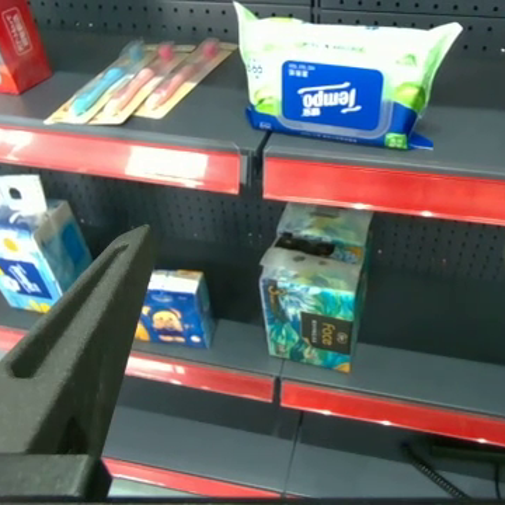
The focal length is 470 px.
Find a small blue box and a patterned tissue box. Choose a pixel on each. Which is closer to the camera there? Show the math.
Small blue box: pixel (176, 309), depth ≈ 68.0 cm
Patterned tissue box: pixel (316, 286), depth ≈ 60.3 cm
Depths: 60.3 < 68.0
Closer to the camera: patterned tissue box
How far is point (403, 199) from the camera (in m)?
0.428
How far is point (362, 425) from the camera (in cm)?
104.7
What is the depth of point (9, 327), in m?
0.779
